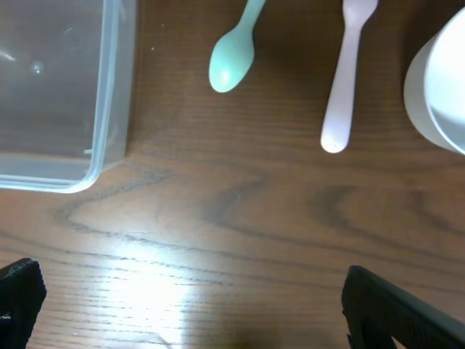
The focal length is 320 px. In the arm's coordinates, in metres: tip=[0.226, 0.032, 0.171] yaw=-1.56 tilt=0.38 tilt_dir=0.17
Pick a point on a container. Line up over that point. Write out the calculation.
Container: at (4, 117)
Going straight down, the gripper lands at: (202, 201)
Offset right in the image ~ -0.181 m
Offset up in the image ~ 0.074 m
Image right, in the arm's axes = (cos(yaw), sin(yaw)) = (cos(-1.56), sin(-1.56)) = (0.011, -1.000)
Image up, in the arm's axes = (-sin(yaw), cos(yaw)) = (1.000, 0.011)
Move = offset right * image right + offset up * image up = -0.181 * (0.011, -1.000) + 0.074 * (1.000, 0.011) = (0.072, 0.182) m
Target = tip + move = (0.226, 0.032) + (0.072, 0.182) = (0.298, 0.214) m
Distance to move = sqrt(0.072**2 + 0.182**2) = 0.196 m
Lined up already (within 0.02 m)? 0.196 >= 0.02, so no
